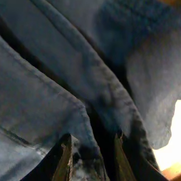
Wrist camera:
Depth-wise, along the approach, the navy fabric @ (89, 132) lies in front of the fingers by 1.8 centimeters.
